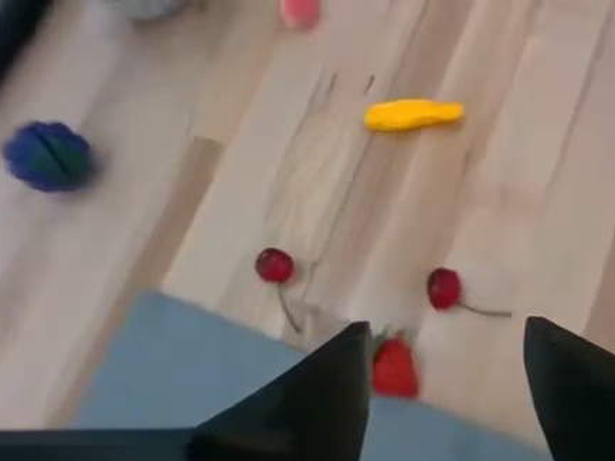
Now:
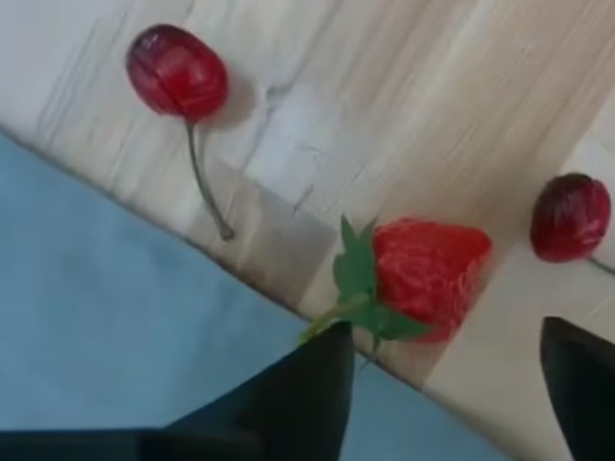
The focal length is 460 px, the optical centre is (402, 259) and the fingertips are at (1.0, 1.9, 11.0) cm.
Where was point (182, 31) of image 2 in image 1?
[275, 249]
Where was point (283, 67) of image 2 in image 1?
[315, 255]
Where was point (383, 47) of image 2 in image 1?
[356, 238]
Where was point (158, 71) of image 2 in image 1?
[266, 267]
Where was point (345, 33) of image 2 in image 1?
[339, 237]
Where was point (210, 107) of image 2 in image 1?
[287, 276]
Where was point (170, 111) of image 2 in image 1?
[270, 281]
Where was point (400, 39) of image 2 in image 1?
[362, 233]
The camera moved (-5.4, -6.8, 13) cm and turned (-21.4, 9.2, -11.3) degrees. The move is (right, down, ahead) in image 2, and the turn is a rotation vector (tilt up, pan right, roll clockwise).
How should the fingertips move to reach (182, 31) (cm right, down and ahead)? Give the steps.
In image 1: (275, 249)
Lens distortion: small, but there's too little parallax to triangulate reliably
Estimated depth ≈ 11.2 cm
Right of the camera = (x - centre x) * depth / focal length = (182 - 402) * 11.2 / 460 = -5.4 cm
Down from the camera = (y - centre y) * depth / focal length = (31 - 259) * 11.2 / 460 = -5.6 cm
From the fingertips = (right, down, depth) - fingertips = (-5.4, -5.6, 11.2) - (1.0, 1.9, 11.0) = (-6.4, -7.5, 0.2) cm
Between the fingers? no
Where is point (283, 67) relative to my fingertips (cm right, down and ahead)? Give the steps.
In image 1: (315, 255)
Lens distortion: small
Corrected for the turn = (315, 255) rotated by (21.4, -9.2, 11.3) degrees = (245, 42)
Disparity in x = 245 - 283 = -38 px
Pixels from centre = 245 - 402 = -157 px
Depth = (focal length * move right - pixels from centre * move ahead) / disparity = (460 * (-5.4) - (-157) * 13) / (-38) = (-2484 - (-2041)) / (-38) = -443 / (-38) = 11.7 cm
Right of the camera = (x - centre x) * depth / focal length = (283 - 402) * 11.7 / 460 = -3.0 cm
Down from the camera = (y - centre y) * depth / focal length = (67 - 259) * 11.7 / 460 = -4.9 cm
From the fingertips = (right, down, depth) - fingertips = (-3.0, -4.9, 11.7) - (1.0, 1.9, 11.0) = (-4.0, -6.8, 0.7) cm
Between the fingers? no
